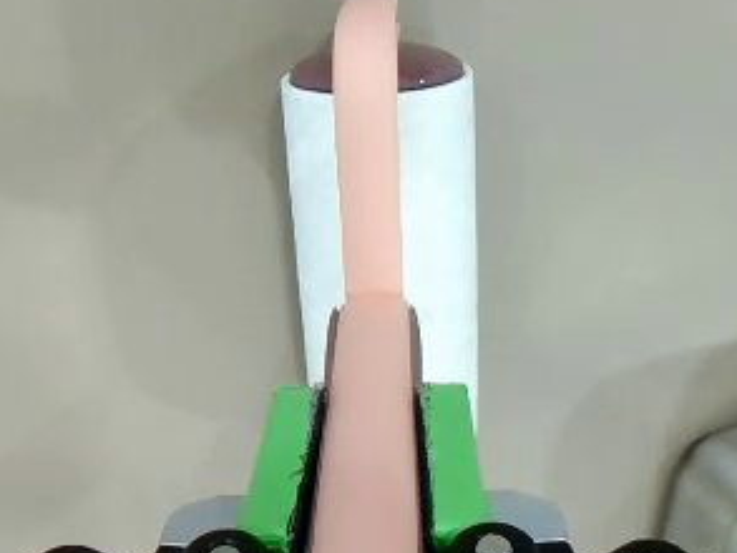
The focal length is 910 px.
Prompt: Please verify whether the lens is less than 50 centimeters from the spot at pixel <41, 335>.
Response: Yep

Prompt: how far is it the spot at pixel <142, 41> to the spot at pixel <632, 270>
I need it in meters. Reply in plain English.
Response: Straight-line distance, the spot at pixel <142, 41> to the spot at pixel <632, 270>: 0.17 meters.

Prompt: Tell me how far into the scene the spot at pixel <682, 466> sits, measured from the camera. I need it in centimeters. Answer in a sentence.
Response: The spot at pixel <682, 466> appears at a camera distance of 34 centimeters.

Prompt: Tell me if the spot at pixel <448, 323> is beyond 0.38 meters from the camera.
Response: Nope

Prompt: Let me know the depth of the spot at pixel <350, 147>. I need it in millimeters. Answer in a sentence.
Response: Along the camera's viewing axis, the spot at pixel <350, 147> is 172 millimeters out.

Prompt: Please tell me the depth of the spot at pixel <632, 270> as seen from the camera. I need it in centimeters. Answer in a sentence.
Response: The distance between the lens and the spot at pixel <632, 270> is 29 centimeters.

